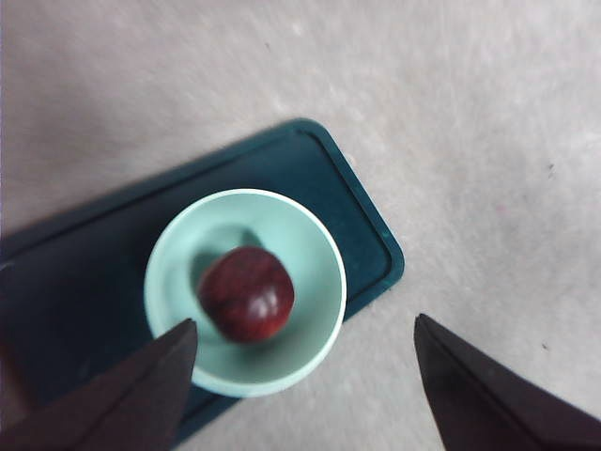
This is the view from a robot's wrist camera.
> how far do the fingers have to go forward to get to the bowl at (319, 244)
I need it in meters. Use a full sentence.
In the pointing direction, the distance still to close between the jaws and the bowl at (319, 244) is 0.165 meters.
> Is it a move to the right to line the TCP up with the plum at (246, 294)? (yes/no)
No
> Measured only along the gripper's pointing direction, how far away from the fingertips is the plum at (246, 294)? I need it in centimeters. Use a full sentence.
The remaining forward travel before the fingers are even with the plum at (246, 294) is 12.3 centimeters.
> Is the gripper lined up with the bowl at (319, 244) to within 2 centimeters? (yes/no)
No
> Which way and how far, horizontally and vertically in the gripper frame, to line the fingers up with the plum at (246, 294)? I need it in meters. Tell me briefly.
Move 0.038 meters to the left and 0.059 meters down.
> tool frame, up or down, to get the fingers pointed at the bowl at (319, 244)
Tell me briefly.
It's down in the gripper's frame.
